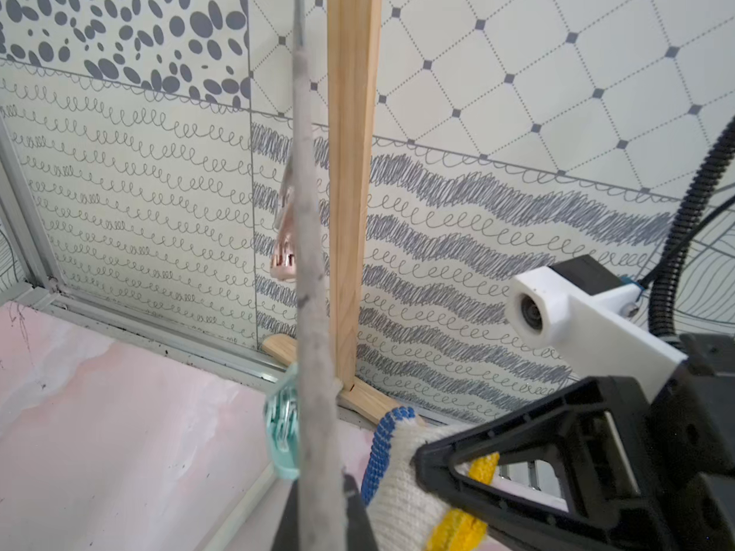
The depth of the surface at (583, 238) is 35.0 centimetres.
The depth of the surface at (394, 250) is 39.6 centimetres.
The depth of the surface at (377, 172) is 35.3 centimetres.
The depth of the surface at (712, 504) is 11.5 centimetres.
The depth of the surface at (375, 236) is 39.1 centimetres.
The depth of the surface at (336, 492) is 7.4 centimetres.
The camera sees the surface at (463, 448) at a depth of 16.6 centimetres.
